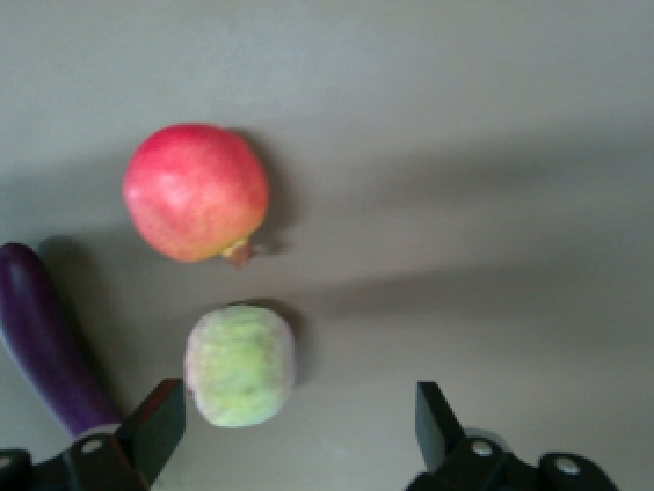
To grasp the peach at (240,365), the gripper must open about 7.0 centimeters.
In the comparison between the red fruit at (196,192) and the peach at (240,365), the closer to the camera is the red fruit.
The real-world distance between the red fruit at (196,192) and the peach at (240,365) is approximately 10.6 centimeters.
